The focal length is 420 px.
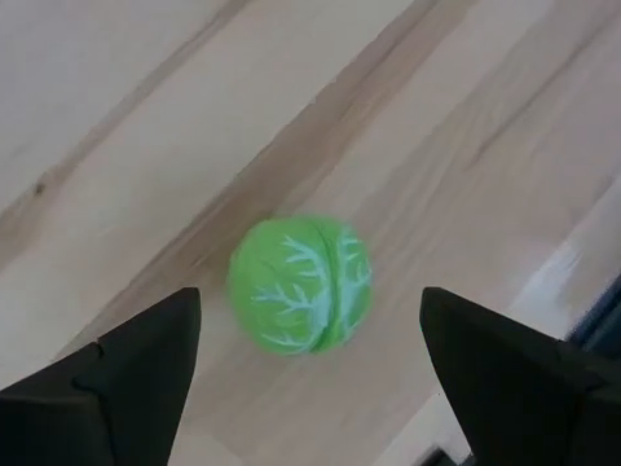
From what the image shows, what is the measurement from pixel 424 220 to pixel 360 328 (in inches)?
2.22

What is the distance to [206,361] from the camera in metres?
0.165

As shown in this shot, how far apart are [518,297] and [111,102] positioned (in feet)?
0.675

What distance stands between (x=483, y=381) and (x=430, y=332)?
0.022 m

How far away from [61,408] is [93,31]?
0.136 m

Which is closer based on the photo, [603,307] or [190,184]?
[190,184]

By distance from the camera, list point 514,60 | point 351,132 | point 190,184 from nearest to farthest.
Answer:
point 190,184 < point 351,132 < point 514,60

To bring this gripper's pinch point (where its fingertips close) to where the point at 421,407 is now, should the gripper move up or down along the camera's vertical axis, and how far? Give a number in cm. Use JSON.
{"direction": "down", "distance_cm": 6.4}

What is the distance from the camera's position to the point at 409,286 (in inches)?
7.68

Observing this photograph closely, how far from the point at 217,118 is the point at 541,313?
7.46 inches

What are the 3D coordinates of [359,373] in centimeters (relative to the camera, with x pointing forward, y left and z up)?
(19.1, -2.2, -6.4)

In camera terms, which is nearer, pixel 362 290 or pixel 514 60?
pixel 362 290

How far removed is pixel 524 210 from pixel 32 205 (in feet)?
0.703

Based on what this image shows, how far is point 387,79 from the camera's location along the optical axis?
0.179 m

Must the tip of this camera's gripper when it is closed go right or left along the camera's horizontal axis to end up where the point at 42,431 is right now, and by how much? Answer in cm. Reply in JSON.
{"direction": "left", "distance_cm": 3.0}

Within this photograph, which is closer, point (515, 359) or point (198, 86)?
point (515, 359)

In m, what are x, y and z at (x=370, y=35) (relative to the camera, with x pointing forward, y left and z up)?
(0.174, -0.024, 0.081)

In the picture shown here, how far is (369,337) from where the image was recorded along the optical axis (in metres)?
0.191

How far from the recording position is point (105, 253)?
147mm

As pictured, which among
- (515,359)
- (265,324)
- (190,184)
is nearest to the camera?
(515,359)

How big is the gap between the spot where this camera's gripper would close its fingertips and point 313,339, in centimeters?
3.5

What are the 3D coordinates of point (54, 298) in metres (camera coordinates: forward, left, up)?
(0.143, 0.092, -0.024)

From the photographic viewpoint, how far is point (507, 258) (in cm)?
21.3

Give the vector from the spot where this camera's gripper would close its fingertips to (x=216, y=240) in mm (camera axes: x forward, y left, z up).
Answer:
(52, 38, 17)

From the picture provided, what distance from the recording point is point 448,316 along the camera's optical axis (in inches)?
3.75

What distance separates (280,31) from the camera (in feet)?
0.527

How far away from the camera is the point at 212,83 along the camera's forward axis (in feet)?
0.505
